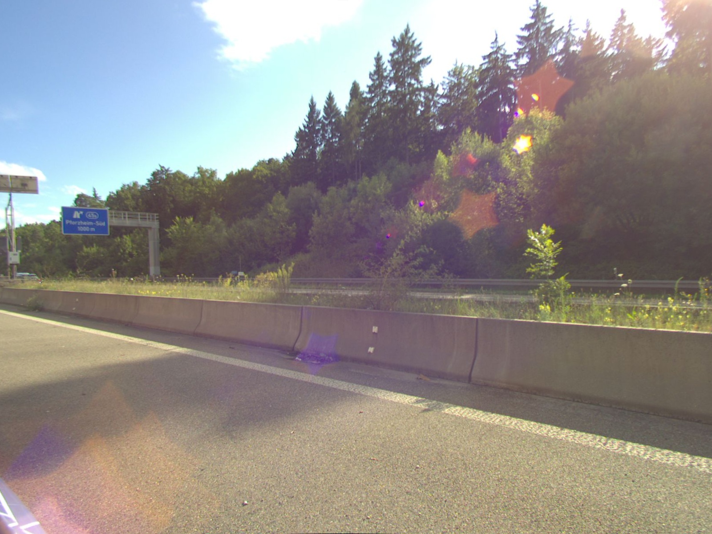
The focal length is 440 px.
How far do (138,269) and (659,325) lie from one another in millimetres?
68346

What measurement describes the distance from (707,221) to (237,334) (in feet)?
71.2

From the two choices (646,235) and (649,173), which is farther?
(646,235)

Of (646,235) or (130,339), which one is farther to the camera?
(646,235)

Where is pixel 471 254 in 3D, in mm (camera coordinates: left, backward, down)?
(-7520, -29100, -776)

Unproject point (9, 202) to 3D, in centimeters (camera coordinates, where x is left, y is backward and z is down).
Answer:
(2078, -2613, -378)

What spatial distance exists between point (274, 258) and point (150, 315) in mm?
40895

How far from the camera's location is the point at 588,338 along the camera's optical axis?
5109mm

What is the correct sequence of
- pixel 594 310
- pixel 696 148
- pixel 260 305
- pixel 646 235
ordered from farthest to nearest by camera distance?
pixel 646 235
pixel 696 148
pixel 260 305
pixel 594 310

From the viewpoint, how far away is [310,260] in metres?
42.8

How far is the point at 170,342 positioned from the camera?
944cm

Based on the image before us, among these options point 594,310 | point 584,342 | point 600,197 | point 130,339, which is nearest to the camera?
point 584,342

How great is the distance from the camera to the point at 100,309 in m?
14.5

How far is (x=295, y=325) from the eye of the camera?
8321 millimetres

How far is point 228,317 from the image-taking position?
31.9 feet

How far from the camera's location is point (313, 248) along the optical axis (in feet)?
146

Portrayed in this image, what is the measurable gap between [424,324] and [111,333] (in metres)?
8.57

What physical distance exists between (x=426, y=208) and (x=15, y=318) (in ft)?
81.3

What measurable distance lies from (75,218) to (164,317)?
1813 inches

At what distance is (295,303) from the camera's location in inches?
343

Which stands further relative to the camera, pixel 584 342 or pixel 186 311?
pixel 186 311

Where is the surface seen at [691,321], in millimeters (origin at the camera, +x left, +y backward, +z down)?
(-3637, -4901, 572)

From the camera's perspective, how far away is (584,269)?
82.4ft
